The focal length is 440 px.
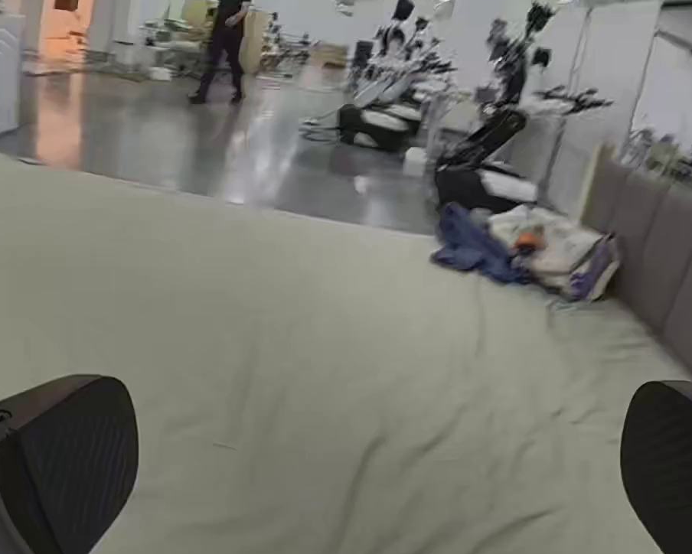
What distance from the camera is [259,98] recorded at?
5.51 metres

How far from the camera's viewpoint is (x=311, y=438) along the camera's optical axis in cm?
55.1

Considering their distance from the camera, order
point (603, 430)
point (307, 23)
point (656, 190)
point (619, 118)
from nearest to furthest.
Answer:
point (603, 430) < point (656, 190) < point (619, 118) < point (307, 23)

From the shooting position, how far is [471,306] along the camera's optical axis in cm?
92.6

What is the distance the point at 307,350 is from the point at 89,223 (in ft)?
1.95

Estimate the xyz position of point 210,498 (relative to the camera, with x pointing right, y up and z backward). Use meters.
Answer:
(-0.150, -0.251, -0.440)

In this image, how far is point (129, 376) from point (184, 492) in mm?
199

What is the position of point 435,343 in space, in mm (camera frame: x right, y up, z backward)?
(160, -125, -781)

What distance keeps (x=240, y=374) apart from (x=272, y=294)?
0.23 metres

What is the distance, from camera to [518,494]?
0.50 meters

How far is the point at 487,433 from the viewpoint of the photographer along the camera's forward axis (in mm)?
598

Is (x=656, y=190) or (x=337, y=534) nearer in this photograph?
(x=337, y=534)

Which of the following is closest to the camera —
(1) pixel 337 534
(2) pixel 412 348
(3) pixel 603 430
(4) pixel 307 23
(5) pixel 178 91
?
(1) pixel 337 534

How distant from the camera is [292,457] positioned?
0.52 m

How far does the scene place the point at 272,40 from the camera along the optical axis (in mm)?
6327

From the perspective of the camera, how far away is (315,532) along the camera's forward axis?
0.43 m

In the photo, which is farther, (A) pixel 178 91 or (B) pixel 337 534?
(A) pixel 178 91

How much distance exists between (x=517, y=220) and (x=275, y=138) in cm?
318.2

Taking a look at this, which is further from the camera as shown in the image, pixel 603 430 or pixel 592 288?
pixel 592 288

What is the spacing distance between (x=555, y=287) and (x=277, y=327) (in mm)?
711

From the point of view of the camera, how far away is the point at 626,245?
38.99 inches

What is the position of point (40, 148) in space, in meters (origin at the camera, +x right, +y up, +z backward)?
(-2.099, 0.732, -2.414)

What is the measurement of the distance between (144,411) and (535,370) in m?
0.63
